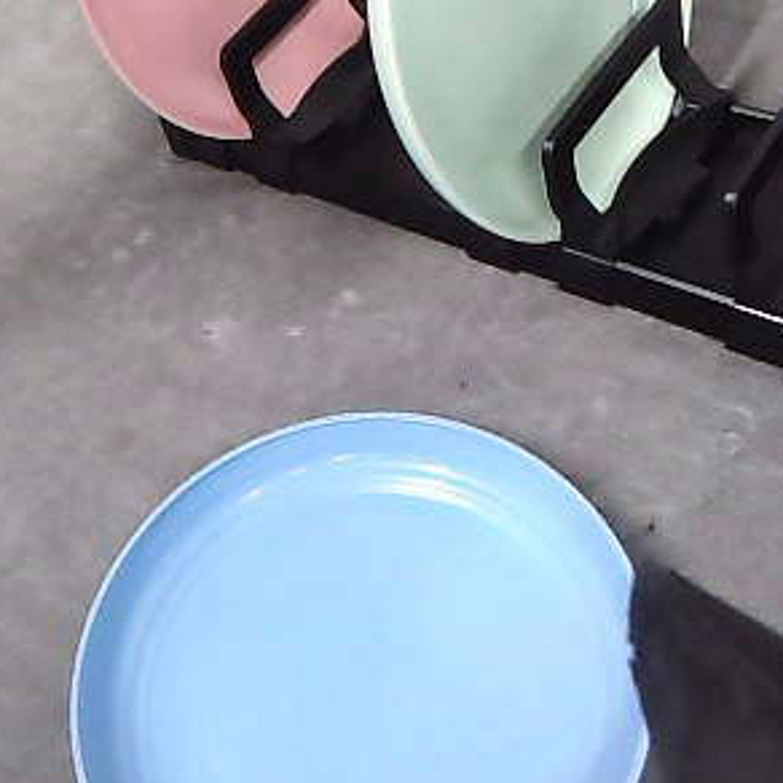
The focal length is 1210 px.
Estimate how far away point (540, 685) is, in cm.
40.3
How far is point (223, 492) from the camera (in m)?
0.480
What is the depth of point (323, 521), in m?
0.468
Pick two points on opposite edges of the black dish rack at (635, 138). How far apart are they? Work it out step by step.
Physical size ≈ 13.1 cm
Edge pixels: (580, 293), (680, 13)
Apparent size = sqrt((680 - 580)^2 + (293 - 13)^2) = 297 px
